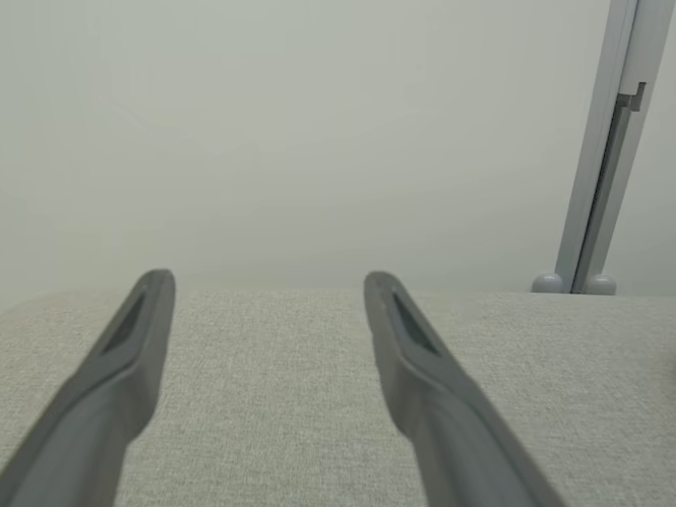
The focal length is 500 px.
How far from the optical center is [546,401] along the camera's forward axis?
0.307 meters

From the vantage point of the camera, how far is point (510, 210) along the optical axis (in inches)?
27.29

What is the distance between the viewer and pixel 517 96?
0.631 meters

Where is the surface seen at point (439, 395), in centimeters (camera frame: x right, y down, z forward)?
(1.5, 2.2, 7.7)

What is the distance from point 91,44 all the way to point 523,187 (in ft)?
1.960

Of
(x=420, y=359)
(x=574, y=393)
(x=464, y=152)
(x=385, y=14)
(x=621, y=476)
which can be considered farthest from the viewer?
(x=464, y=152)

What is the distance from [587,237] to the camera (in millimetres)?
726

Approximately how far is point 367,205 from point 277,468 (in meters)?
0.481

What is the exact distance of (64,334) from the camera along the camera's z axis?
37.8cm

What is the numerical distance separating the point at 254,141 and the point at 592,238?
0.480 m

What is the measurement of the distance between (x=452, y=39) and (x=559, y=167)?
215 millimetres

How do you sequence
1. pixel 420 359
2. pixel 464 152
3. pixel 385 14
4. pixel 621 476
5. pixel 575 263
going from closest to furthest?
1. pixel 420 359
2. pixel 621 476
3. pixel 385 14
4. pixel 464 152
5. pixel 575 263

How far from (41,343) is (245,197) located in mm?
381

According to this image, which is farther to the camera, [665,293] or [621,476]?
[665,293]

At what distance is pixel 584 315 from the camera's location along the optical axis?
0.409m

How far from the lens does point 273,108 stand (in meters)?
0.647

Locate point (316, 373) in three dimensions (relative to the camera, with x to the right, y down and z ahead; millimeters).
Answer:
(-14, 80, 329)

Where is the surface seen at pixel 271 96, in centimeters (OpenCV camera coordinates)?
(-8.6, -20.5, 64.0)

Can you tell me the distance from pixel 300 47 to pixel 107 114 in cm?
28.4

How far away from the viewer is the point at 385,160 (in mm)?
670

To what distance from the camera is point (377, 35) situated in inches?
23.80

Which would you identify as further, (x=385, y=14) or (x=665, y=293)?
(x=665, y=293)

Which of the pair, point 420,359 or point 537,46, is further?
point 537,46
